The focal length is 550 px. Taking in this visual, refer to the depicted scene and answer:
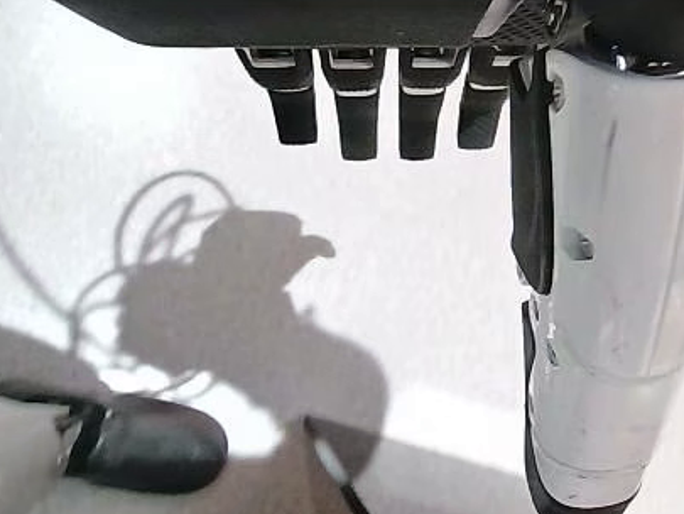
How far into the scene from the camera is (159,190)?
1.651 ft

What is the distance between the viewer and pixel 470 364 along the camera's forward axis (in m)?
0.548

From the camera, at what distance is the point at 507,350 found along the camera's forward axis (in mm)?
561

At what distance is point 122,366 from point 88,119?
0.215m

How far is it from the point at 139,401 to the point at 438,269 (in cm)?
28.9

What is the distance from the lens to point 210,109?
525 millimetres

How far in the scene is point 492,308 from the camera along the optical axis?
1.847ft

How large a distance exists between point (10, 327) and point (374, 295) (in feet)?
0.971

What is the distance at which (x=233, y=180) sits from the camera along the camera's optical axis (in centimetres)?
52.0

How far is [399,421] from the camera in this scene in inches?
20.67

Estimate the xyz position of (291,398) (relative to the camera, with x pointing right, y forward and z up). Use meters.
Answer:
(-0.043, 0.505, -0.121)

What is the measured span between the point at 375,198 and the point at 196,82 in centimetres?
20.6

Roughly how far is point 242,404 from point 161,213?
179mm

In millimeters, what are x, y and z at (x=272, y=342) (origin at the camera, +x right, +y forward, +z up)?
(-60, 507, -74)

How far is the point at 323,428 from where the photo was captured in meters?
0.507

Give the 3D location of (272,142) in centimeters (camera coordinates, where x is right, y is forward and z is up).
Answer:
(-6.7, 53.4, 11.1)

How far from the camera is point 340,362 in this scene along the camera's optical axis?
1.702ft

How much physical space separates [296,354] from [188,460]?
0.116 metres
